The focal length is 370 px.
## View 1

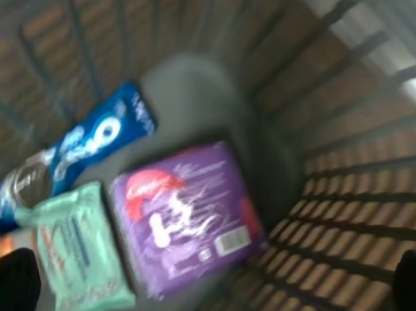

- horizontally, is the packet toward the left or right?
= left
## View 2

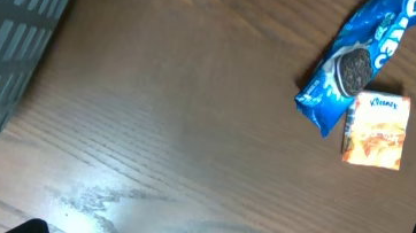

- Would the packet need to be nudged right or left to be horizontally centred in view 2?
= left
